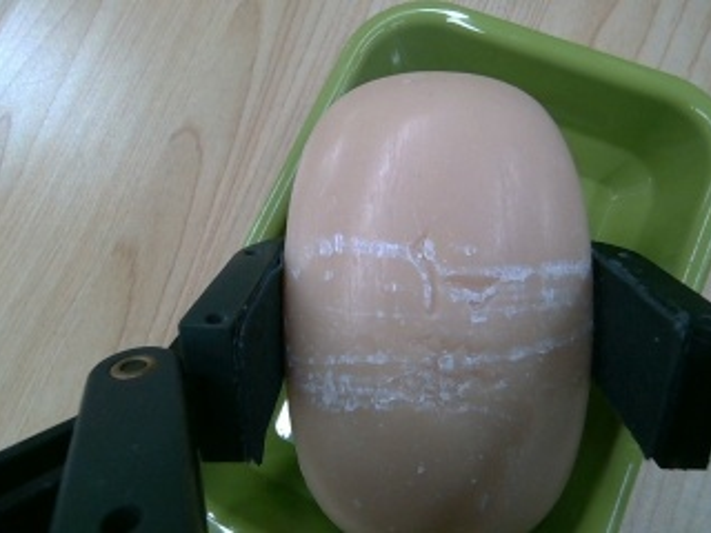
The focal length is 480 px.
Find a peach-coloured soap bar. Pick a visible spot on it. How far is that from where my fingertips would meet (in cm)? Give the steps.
Where the fingertips would meet: pixel (425, 298), depth ≈ 11.4 cm
Peach-coloured soap bar: pixel (438, 309), depth ≈ 7.1 cm
Forward = object depth − fingertip depth = 7.1 − 11.4 = -4.3 cm
Right of the fingertips ≈ -0.2 cm
Down from the fingertips ≈ -0.1 cm
Straight-line distance = √(forward² + right² + down²) = √((-4.3)² + (-0.2)² + (-0.1)²) = 4.3 cm
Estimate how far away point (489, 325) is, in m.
0.071
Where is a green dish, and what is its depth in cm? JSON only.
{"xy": [649, 136], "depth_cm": 11.2}
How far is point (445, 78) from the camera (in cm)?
8.5
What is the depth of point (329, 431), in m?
0.075
